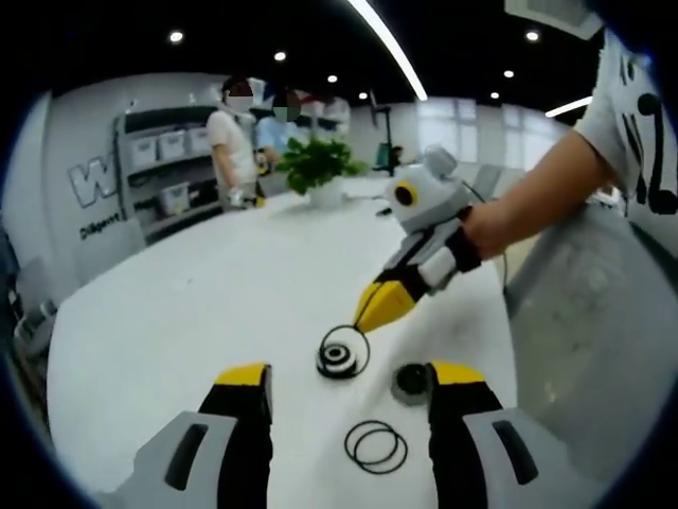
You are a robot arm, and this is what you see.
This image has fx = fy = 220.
[request] I want to know how far pixel (484, 258) is from the camera.
a: 17.4 inches
b: 8.8 inches
[reply] b: 8.8 inches
[request] Tell which is farther away: pixel (337, 292) or the wheel @ (340, 356).
a: pixel (337, 292)
b: the wheel @ (340, 356)
[reply] a: pixel (337, 292)
[request] I need the actual distance from pixel (309, 116) to the wheel @ (340, 356), not the on-screen one.
a: 481.0 inches
b: 222.2 inches
c: 326.9 inches
d: 151.0 inches
[reply] d: 151.0 inches
[request] For this image, determine the depth of pixel (248, 329).
a: 19.1 inches
b: 3.7 inches
c: 11.0 inches
d: 6.4 inches
[reply] c: 11.0 inches
[request] Pixel (309, 116) is how far from the camera?
a: 211.1 inches
b: 122.1 inches
[reply] b: 122.1 inches
[request] Determine the distance from pixel (273, 282) to pixel (337, 292).
a: 2.4 inches
b: 1.2 inches
c: 4.9 inches
[reply] c: 4.9 inches
[request] Let me know the depth of pixel (304, 118).
a: 124.9 inches
b: 252.5 inches
c: 510.4 inches
[reply] a: 124.9 inches
[request] What distance is there between pixel (218, 371) and pixel (248, 329)?
a: 3.2 inches
b: 1.7 inches
c: 0.9 inches
[reply] a: 3.2 inches
